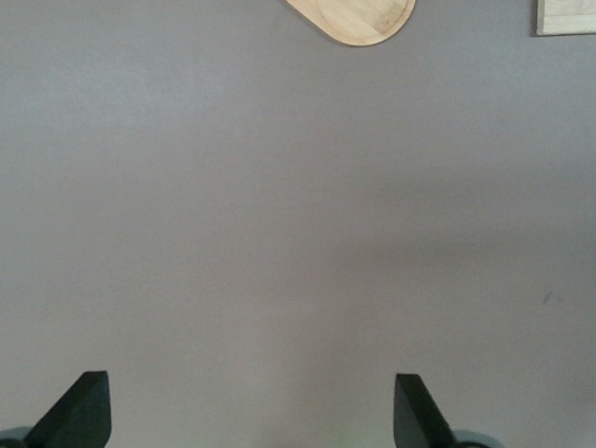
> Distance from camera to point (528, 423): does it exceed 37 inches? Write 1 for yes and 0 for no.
0
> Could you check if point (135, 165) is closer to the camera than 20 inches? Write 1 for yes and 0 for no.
0
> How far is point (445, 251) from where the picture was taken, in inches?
26.9 inches
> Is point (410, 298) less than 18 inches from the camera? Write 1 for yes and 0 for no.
0
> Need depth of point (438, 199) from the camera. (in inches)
26.3 inches
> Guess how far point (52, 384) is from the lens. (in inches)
28.0 inches
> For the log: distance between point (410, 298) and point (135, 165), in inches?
16.9 inches
